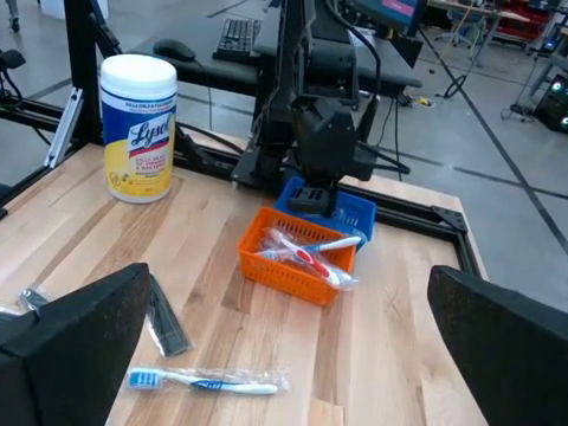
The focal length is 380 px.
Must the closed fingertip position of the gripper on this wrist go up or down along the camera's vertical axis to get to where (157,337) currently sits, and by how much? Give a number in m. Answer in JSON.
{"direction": "down", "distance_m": 0.127}

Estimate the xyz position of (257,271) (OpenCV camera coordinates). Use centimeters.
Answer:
(-3.8, 8.0, 52.8)

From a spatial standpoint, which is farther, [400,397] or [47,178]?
[47,178]

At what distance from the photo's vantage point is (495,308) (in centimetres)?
8.5

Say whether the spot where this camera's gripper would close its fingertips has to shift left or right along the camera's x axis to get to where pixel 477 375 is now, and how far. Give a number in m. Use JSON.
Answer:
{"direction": "right", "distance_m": 0.042}

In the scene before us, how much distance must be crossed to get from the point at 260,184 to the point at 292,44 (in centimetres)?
24.2

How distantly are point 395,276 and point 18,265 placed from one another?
1.775ft

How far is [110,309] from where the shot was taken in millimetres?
81

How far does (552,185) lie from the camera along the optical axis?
3.21 m

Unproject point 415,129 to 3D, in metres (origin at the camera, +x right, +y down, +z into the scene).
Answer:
(1.173, -0.748, 3.549)

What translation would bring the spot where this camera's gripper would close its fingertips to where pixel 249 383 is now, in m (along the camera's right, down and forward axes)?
(-0.041, 0.169, 0.310)

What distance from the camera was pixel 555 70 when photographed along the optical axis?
5.33m

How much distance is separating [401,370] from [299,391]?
0.14 metres

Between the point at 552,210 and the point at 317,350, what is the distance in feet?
9.87

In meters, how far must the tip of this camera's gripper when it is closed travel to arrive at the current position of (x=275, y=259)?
0.43

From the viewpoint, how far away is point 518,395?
8.0 centimetres

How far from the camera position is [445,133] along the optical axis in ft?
11.94

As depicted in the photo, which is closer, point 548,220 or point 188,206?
point 188,206

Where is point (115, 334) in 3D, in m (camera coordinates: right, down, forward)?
(-0.038, 0.027, 0.084)

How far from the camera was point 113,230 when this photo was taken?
0.56 m

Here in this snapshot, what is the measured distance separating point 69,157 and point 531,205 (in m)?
3.05

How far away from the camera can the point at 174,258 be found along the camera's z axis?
544mm

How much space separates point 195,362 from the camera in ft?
1.40

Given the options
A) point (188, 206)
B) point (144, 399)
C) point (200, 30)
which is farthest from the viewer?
point (200, 30)

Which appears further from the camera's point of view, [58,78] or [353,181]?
[58,78]

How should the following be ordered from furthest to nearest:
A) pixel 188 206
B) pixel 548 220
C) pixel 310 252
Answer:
pixel 548 220 > pixel 188 206 > pixel 310 252

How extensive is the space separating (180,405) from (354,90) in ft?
1.36
